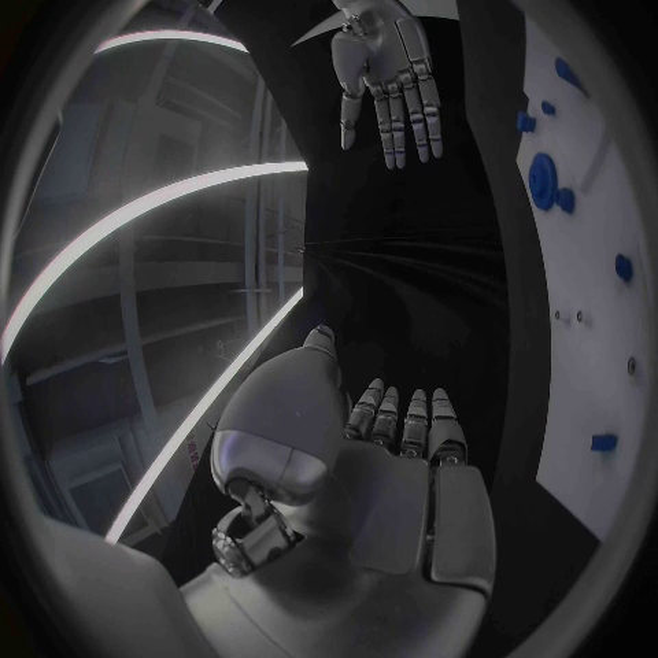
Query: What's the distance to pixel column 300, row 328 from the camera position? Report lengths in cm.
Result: 132.1 cm.
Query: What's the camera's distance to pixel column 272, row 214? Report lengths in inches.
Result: 98.0 in.
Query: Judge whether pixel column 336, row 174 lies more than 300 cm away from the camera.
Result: No.
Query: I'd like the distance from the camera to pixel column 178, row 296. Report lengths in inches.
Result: 66.7 in.
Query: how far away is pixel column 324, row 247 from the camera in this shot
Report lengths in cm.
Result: 136.6 cm.
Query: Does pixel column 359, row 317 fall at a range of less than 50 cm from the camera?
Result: No.
